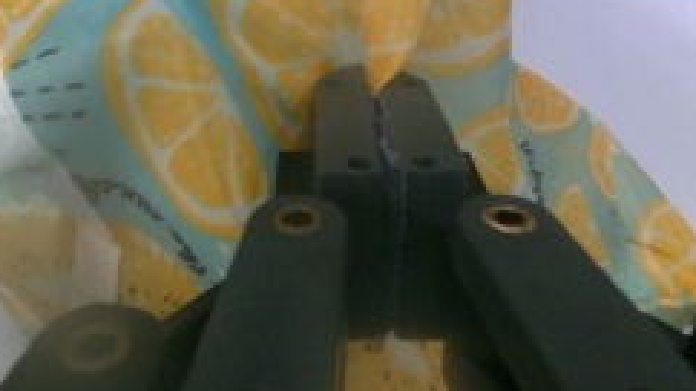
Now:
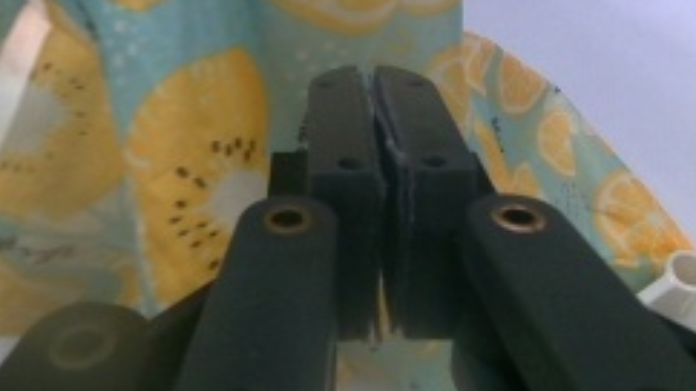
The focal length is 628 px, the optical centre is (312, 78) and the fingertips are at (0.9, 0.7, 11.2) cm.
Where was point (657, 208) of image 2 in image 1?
out of view
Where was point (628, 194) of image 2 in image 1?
[670, 225]
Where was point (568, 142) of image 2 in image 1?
[609, 163]
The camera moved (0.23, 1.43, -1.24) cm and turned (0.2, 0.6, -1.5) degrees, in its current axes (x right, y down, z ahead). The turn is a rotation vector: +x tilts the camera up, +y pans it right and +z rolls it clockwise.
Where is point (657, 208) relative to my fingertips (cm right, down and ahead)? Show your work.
In image 1: out of view, so can't triangulate
Depth: about 26.5 cm
Right of the camera = (x - centre x) * depth / focal length = (657 - 312) * 26.5 / 628 = 14.6 cm
Down from the camera = (y - centre y) * depth / focal length = (208 - 78) * 26.5 / 628 = 5.5 cm
From the fingertips = (right, down, depth) - fingertips = (14.6, 5.5, 26.5) - (0.9, 0.7, 11.2) = (13.7, 4.8, 15.3) cm
Between the fingers? no
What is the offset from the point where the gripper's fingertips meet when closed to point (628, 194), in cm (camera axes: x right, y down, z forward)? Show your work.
In image 1: (670, 225)
Lens distortion: small
Without the rotation = (670, 225) rotated by (-0.2, -0.6, 1.5) degrees = (658, 236)
Parallax in y = 236 - 194 = 42 px
Pixels from centre = 236 - 78 = 158 px
Depth = (focal length * move down - pixels from centre * move ahead) / parallax = (628 * 1.43 - 158 * (-1.24)) / 42 = (898.04 - (-195.92)) / 42 = 1093.96 / 42 = 26.0 cm
Right of the camera = (x - centre x) * depth / focal length = (628 - 312) * 26.0 / 628 = 13.1 cm
Down from the camera = (y - centre y) * depth / focal length = (194 - 78) * 26.0 / 628 = 4.8 cm
From the fingertips = (right, down, depth) - fingertips = (13.1, 4.8, 26.0) - (0.9, 0.7, 11.2) = (12.2, 4.1, 14.8) cm
Between the fingers? no
